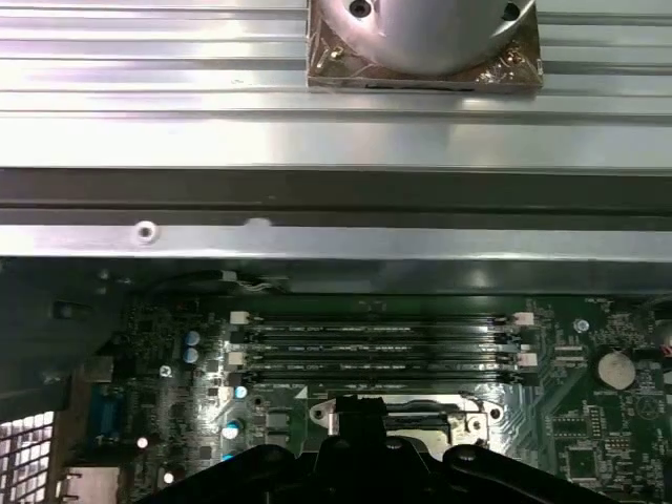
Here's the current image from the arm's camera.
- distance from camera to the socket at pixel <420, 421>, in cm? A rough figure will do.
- 22cm
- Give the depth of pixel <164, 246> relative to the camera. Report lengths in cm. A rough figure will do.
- 9cm
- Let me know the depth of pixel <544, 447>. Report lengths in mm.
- 222mm
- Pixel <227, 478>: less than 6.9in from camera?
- Yes
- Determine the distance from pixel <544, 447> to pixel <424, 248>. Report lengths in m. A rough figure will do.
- 0.20m
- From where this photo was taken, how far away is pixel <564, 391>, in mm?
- 227mm
